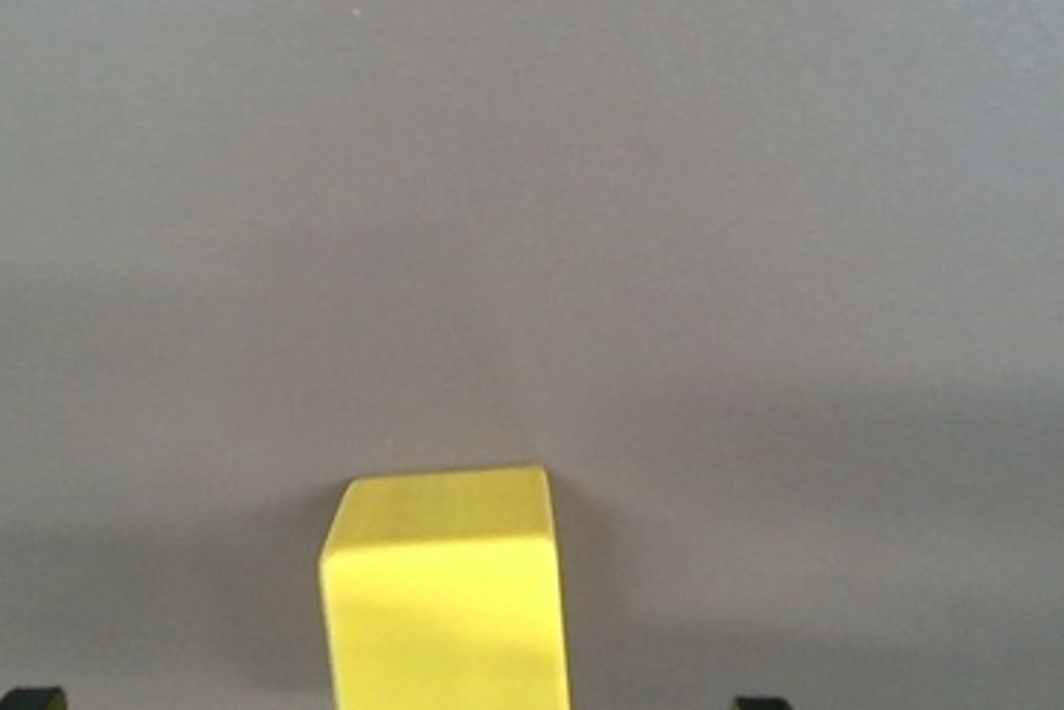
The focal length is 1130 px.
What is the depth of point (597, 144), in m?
0.268
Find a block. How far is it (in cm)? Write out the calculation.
Location: (449, 612)
Endpoints: (325, 628), (563, 606)
Apparent size = √((563 - 325)² + (628 - 606)²) = 239 px
Real size ≈ 5.1 cm
Depth = focal length · real size / apparent size = 1130 · 5.1 / 239 = 24.1 cm
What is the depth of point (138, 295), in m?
0.277
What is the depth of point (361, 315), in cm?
27.7
